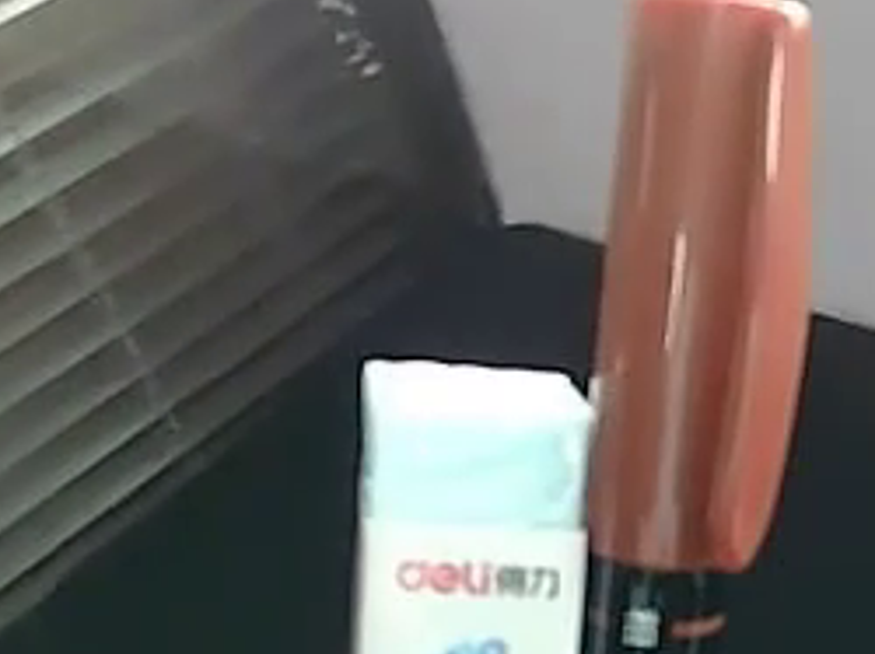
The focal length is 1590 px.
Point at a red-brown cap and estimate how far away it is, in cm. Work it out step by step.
Position in the image: (705, 299)
Edges: (607, 255), (806, 269)
Size in the image = sqrt((806 - 607)^2 + (269 - 255)^2) = 199 px
True size ≈ 1.5 cm
Depth = focal length * true size / size in the image = 1590 * 1.5 / 199 = 12.0 cm
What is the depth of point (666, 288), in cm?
11.7
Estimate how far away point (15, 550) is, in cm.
75.9
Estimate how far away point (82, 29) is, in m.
0.70
